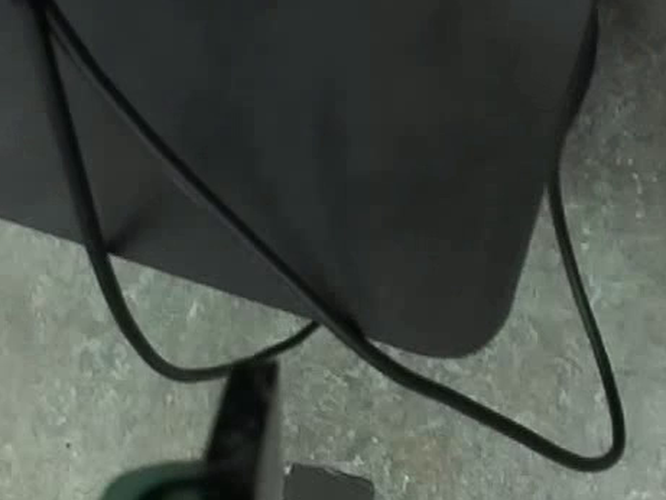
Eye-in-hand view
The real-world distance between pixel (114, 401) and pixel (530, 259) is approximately 460 mm.
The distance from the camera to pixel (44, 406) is 1144 mm.
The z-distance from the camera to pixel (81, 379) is 1128 mm.
